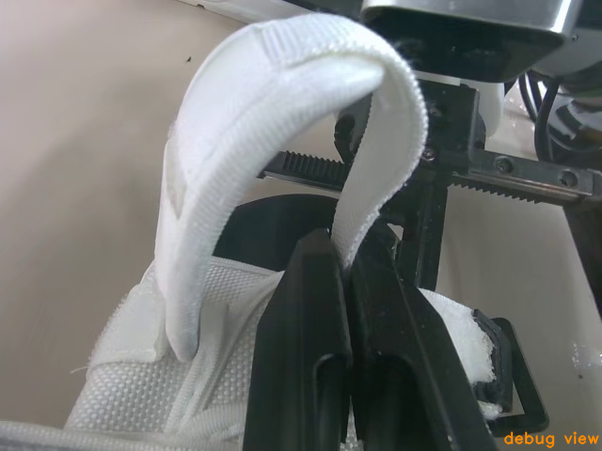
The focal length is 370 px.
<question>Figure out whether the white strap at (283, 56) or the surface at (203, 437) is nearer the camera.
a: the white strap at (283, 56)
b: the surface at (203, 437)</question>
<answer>a: the white strap at (283, 56)</answer>
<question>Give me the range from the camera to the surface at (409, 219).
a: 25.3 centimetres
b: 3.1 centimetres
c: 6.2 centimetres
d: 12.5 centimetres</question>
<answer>d: 12.5 centimetres</answer>
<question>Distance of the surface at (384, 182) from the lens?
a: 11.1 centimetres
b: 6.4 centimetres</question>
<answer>b: 6.4 centimetres</answer>
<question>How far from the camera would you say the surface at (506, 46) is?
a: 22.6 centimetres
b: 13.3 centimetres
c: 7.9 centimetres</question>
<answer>c: 7.9 centimetres</answer>
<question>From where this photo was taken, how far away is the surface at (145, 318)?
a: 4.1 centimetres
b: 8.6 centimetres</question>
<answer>b: 8.6 centimetres</answer>
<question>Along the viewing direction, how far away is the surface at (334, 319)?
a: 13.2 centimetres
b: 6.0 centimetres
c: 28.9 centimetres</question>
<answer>b: 6.0 centimetres</answer>
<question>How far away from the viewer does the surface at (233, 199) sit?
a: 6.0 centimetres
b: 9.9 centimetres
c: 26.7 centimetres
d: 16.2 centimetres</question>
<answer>a: 6.0 centimetres</answer>
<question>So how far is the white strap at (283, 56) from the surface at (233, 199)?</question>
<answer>2.3 centimetres</answer>
